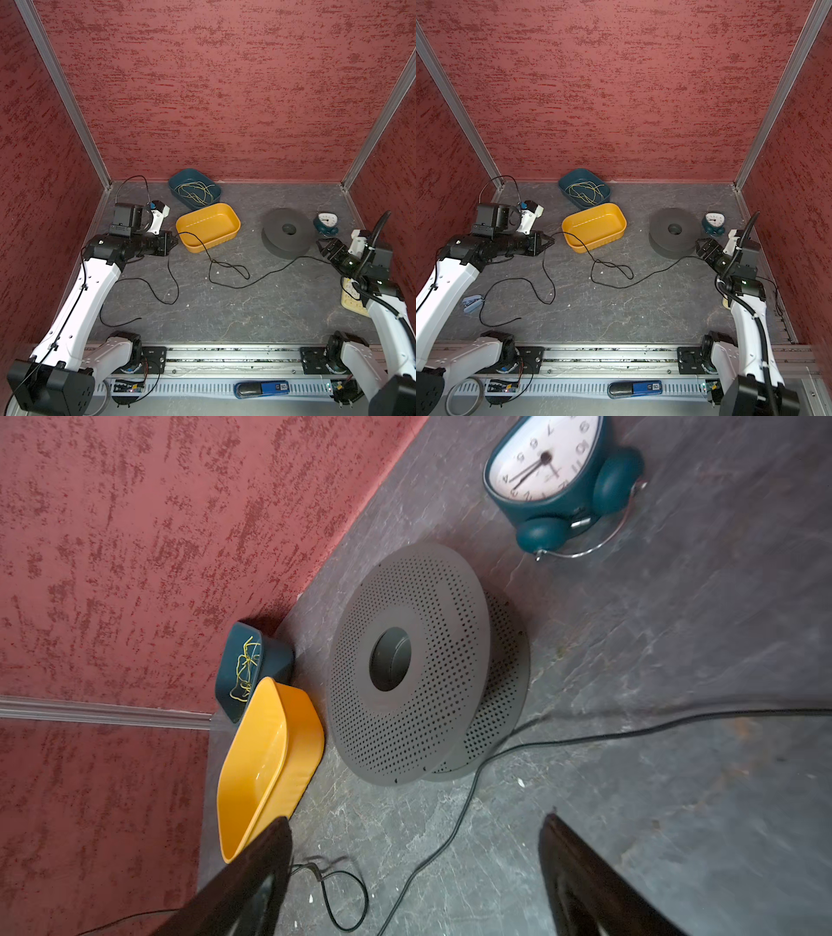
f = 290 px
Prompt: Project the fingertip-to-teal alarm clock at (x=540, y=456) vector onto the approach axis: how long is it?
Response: That'd be 186 mm.

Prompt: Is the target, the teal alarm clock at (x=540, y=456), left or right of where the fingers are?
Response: Right, no doubt.

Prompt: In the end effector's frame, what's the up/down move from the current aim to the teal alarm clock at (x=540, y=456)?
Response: I'd say 120 mm up.

